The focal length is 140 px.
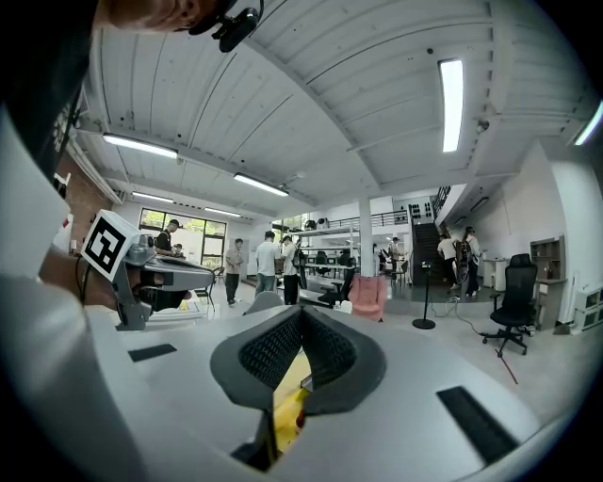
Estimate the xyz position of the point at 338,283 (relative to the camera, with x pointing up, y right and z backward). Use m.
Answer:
(-0.964, 0.733, -2.819)

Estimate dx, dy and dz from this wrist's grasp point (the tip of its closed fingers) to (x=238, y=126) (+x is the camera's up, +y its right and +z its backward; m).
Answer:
(1.585, -0.881, -1.499)

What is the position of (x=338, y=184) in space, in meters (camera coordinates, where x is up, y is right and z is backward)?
(1.232, 0.846, -3.240)

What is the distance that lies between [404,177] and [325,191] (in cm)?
191.8

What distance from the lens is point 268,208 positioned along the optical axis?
5167 mm

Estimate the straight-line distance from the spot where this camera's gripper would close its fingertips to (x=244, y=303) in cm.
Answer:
392.0

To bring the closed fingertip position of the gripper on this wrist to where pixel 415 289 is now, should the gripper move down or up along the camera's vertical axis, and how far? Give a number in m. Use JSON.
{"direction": "down", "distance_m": 1.360}

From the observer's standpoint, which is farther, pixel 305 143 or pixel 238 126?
pixel 305 143

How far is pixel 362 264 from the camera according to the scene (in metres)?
3.054

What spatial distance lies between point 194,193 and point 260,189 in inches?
82.28

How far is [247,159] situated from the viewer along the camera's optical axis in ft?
7.817

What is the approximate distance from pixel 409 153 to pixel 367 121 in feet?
3.381

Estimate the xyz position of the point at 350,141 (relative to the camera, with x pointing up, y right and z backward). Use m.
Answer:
(1.275, 0.628, -1.665)

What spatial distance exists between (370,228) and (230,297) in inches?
148.26

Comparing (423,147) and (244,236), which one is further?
(244,236)

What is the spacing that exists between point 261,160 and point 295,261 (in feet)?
6.844

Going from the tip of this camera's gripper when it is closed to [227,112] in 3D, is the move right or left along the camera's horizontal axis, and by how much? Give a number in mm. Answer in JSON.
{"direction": "left", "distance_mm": 943}

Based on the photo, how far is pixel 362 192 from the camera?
10.689 feet

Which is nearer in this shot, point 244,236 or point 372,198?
point 372,198

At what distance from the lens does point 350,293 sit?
2310 millimetres

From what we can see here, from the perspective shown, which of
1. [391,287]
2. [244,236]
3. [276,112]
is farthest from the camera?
[244,236]

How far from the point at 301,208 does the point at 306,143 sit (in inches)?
108.13

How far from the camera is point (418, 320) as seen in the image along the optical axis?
1943mm

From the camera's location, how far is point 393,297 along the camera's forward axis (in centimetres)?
273.8

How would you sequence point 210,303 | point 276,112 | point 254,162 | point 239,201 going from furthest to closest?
point 239,201, point 210,303, point 254,162, point 276,112

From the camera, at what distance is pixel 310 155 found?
2272mm

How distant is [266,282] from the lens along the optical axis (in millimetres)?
2730
